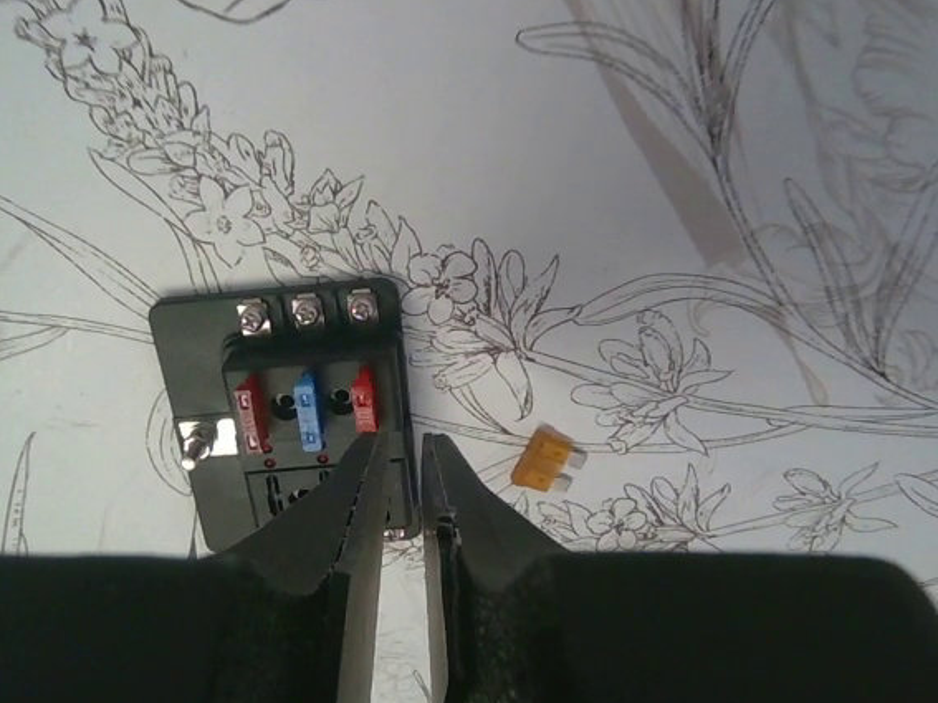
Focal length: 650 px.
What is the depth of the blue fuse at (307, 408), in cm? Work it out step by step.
Real size ≈ 2.2 cm
Opposite edges: (302, 375), (314, 452)
Apparent size = √((314 − 302)² + (452 − 375)²) = 78 px
Depth = focal length × real size / apparent size = 650 × 2.2 / 78 = 18.3 cm
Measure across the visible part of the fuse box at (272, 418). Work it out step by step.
Real size ≈ 6.9 cm
Opposite edges: (176, 428), (408, 406)
Apparent size = √((408 − 176)² + (428 − 406)²) = 233 px
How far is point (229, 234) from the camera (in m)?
0.177
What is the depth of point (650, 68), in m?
0.163
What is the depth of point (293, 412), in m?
0.177
